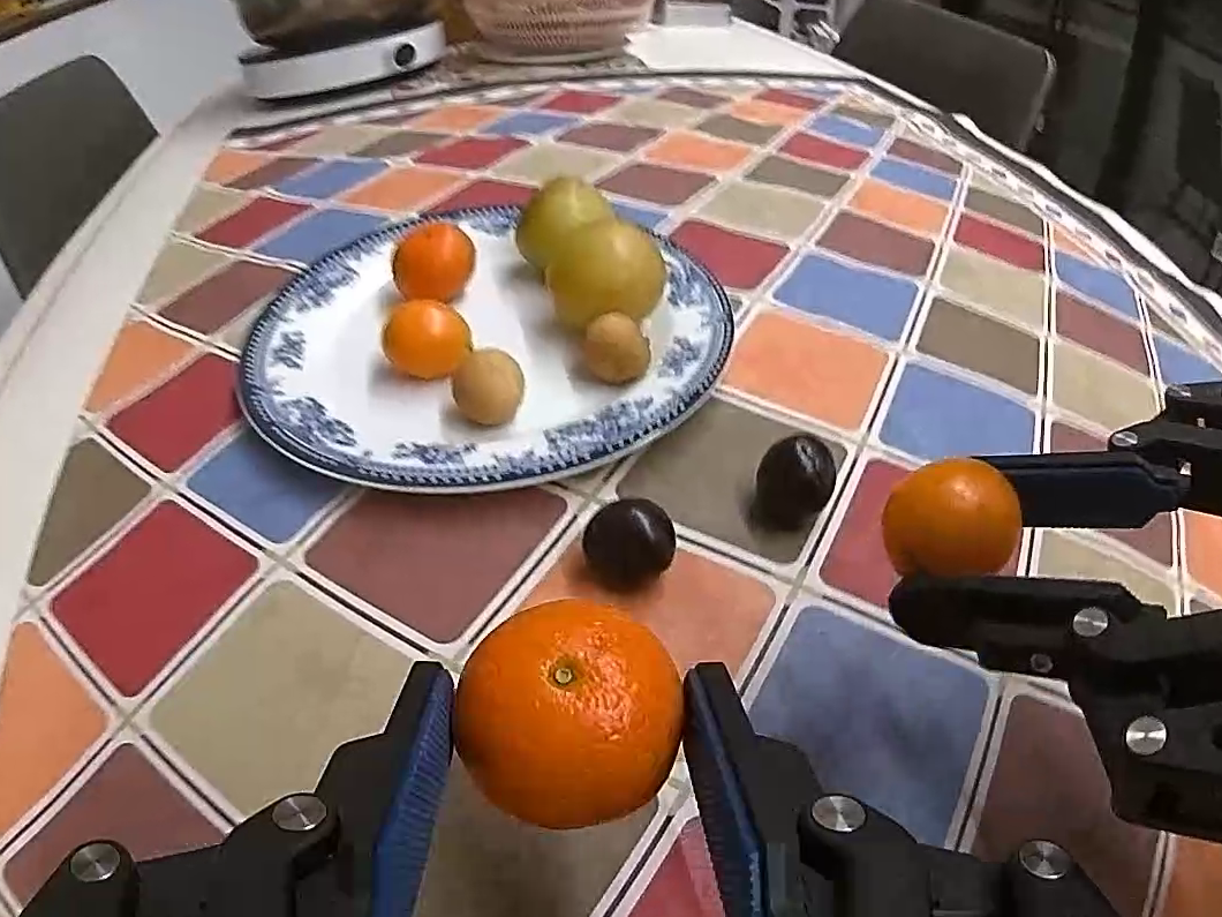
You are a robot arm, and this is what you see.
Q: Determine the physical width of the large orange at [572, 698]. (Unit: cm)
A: Around 3.6 cm.
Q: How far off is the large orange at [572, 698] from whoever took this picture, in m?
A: Around 0.104 m.
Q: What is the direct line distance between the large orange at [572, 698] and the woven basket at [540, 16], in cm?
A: Around 75.8 cm.
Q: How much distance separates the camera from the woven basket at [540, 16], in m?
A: Around 0.628 m.
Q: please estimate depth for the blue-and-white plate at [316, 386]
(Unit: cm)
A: Around 27.9 cm.
